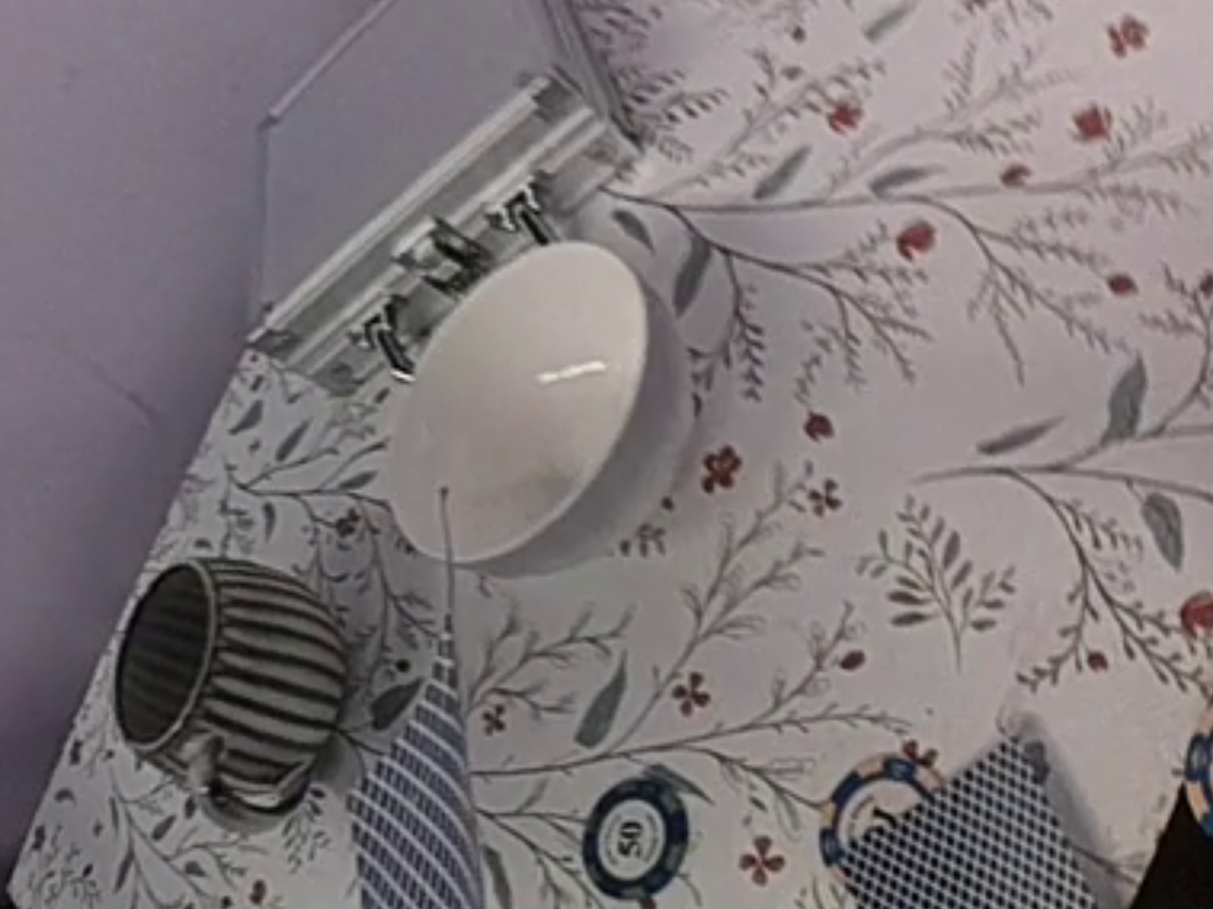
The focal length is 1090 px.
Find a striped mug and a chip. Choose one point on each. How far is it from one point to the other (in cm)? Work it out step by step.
Striped mug: at (228, 683), depth ≈ 40.9 cm
Chip: at (875, 795), depth ≈ 27.6 cm
Offset across the image ≈ 20.5 cm
Depth offset = 40.9 - 27.6 = 13.3 cm
Distance = sqrt(offset across the image^2 + depth offset^2) = sqrt(20.5^2 + 13.3^2) = 24.4 cm
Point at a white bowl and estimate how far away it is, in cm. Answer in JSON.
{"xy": [539, 404], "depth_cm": 41.0}
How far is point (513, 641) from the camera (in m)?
0.406
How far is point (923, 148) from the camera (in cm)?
36.2
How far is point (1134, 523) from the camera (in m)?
0.256
